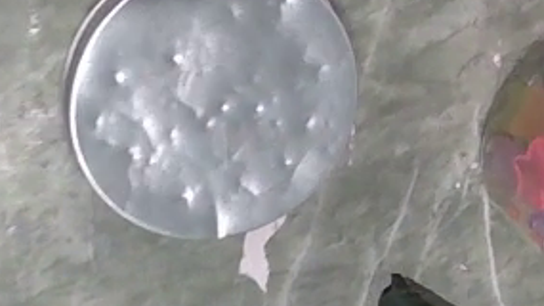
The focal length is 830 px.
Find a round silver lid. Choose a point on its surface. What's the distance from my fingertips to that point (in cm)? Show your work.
Where the fingertips would meet: at (149, 288), depth ≈ 14.9 cm
Round silver lid: at (210, 60), depth ≈ 22.3 cm
Ahead = object depth − fingertip depth = 22.3 − 14.9 = 7.4 cm
Right of the fingertips ≈ 1.4 cm
Down from the fingertips ≈ -5.3 cm
Distance = √(ahead² + right² + down²) = √(7.4² + 1.4² + (-5.3)²) = 9.2 cm
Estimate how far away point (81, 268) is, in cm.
25.8
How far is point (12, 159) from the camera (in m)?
0.237
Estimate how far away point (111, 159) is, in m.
0.231
